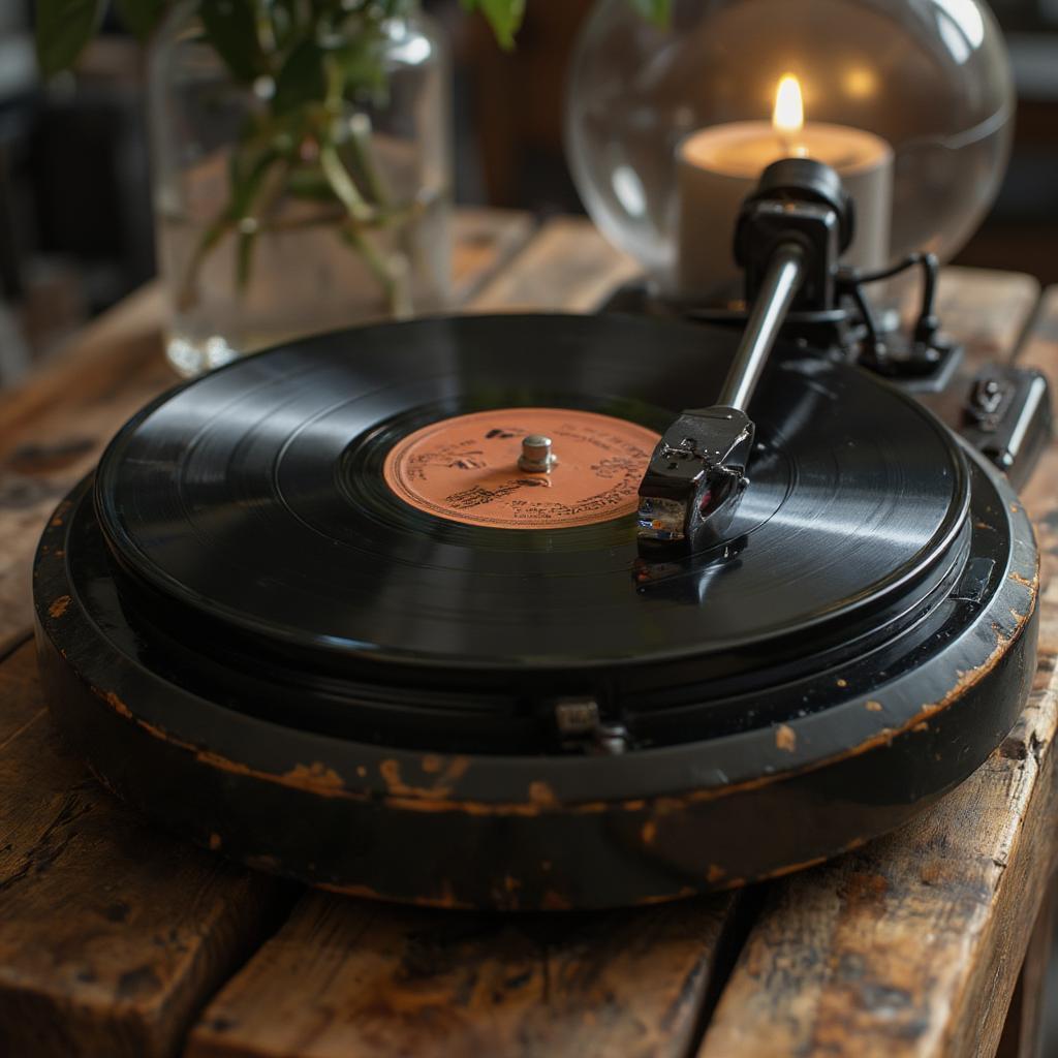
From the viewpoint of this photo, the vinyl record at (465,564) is 73.5 cm away.
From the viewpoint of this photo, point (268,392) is 84.6 cm away.
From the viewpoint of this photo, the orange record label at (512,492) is 78.9 cm away.
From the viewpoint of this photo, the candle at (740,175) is 98.5 cm away.
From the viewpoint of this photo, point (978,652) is 72.3 cm away.
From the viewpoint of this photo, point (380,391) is 85.5 cm away.
